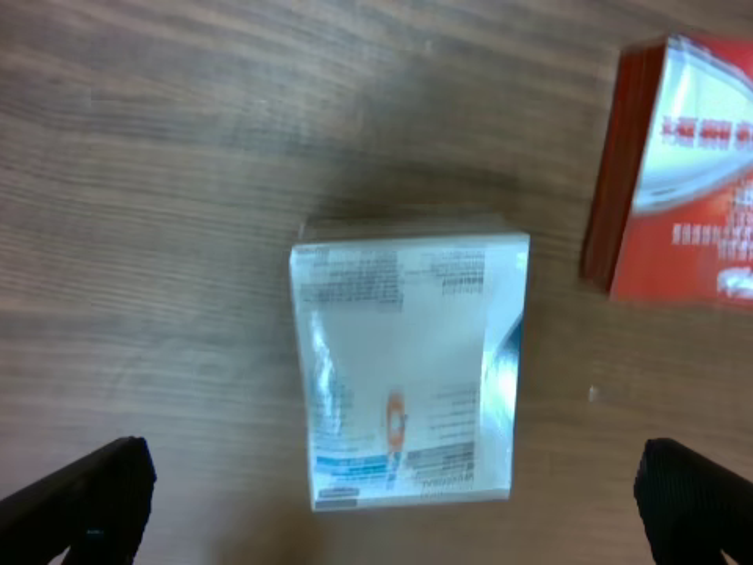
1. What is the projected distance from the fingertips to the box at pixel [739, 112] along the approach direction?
approximately 0.099 metres
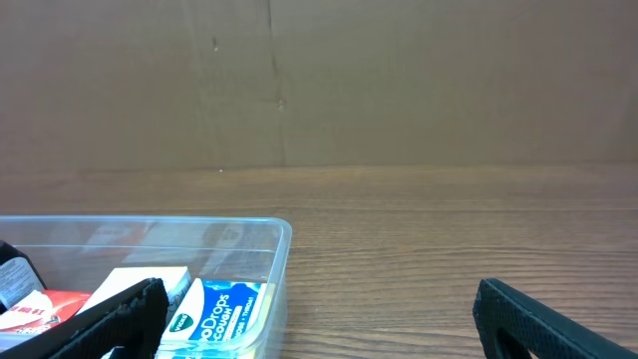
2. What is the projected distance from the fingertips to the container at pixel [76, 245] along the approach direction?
approximately 0.196 metres
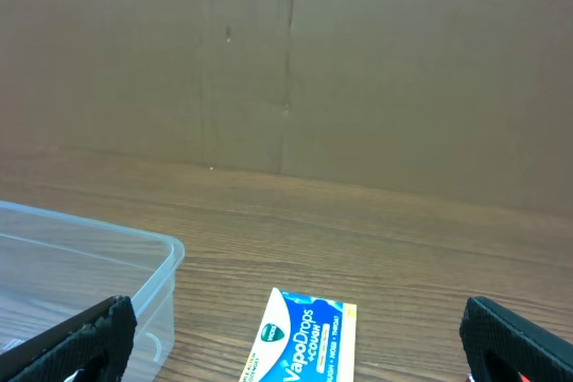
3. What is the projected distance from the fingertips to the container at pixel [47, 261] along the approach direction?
approximately 0.184 metres
